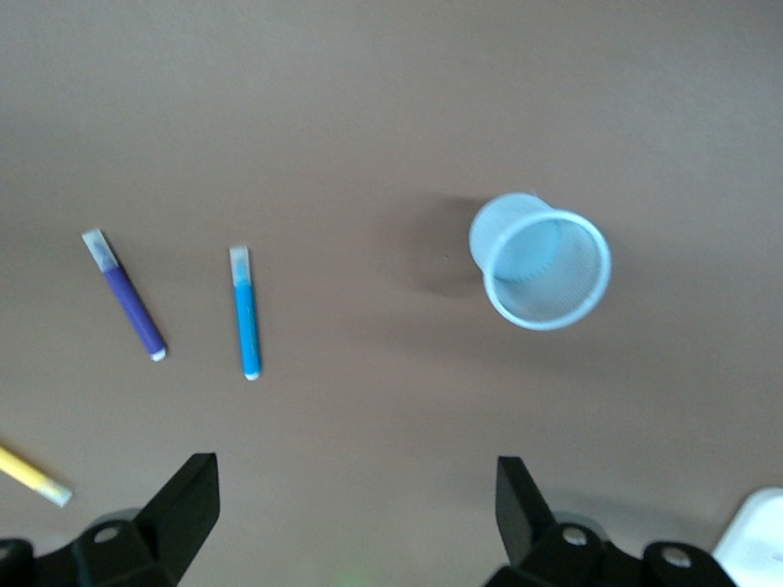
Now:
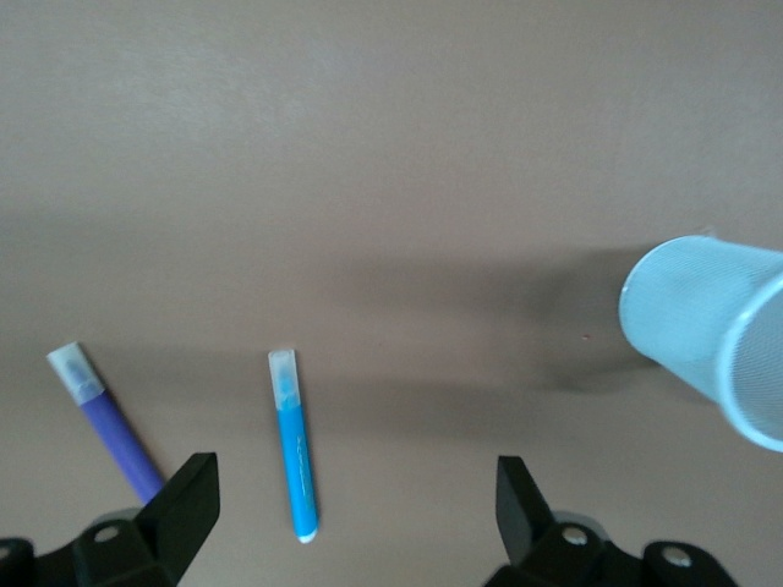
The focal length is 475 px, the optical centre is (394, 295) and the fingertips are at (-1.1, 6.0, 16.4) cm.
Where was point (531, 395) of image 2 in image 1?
[408, 294]
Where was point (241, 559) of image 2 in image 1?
[207, 388]
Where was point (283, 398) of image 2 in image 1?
[239, 279]
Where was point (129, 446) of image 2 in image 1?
[135, 307]
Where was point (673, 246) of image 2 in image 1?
[503, 199]
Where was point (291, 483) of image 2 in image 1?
[242, 338]
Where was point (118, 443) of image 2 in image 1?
[128, 304]
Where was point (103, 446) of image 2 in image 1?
[117, 304]
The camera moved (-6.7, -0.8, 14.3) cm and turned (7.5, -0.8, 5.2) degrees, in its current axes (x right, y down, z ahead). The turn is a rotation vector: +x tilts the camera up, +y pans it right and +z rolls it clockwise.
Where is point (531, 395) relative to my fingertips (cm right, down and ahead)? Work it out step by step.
In image 1: (408, 294)
Lens distortion: small
Corrected for the turn = (408, 294) rotated by (-7.5, 0.8, -5.2) degrees = (417, 355)
Shift in x = 417 − 531 = -114 px
Pixels from centre = 417 − 394 = 23 px
Depth = (focal length × move right − pixels from centre × move ahead) ÷ shift = (475 × (-6.7) − 23 × 14.3) ÷ (-114) = (-3182.5 − 328.9) ÷ (-114) = -3511.4 ÷ (-114) = 30.8 cm
Right of the camera = (x − centre x) × depth ÷ focal length = (531 − 394) × 30.8 ÷ 475 = 8.9 cm
Down from the camera = (y − centre y) × depth ÷ focal length = (395 − 295) × 30.8 ÷ 475 = 6.5 cm
From the fingertips = (right, down, depth) − fingertips = (8.9, 6.5, 30.8) − (-1.1, 6.0, 16.4) = (10.0, 0.5, 14.4) cm
If I closed now, would that point be between the fingertips? no
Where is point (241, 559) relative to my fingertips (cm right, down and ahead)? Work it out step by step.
In image 1: (207, 388)
Lens distortion: small
Corrected for the turn = (207, 388) rotated by (-7.5, 0.8, -5.2) degrees = (220, 471)
Shift in y = 471 − 559 = -88 px
Pixels from centre = 471 − 295 = 176 px
Depth = (focal length × move down − pixels from centre × move ahead) ÷ shift = (475 × (-0.8) − 176 × 14.3) ÷ (-88) = (-380 − 2516.8) ÷ (-88) = -2896.8 ÷ (-88) = 32.9 cm
Right of the camera ≈ -10.7 cm
Down from the camera ≈ 18.5 cm
From the fingertips = (right, down, depth) − fingertips = (-10.7, 18.5, 32.9) − (-1.1, 6.0, 16.4) = (-9.6, 12.5, 16.5) cm
If I closed now, would that point be between the fingertips? no
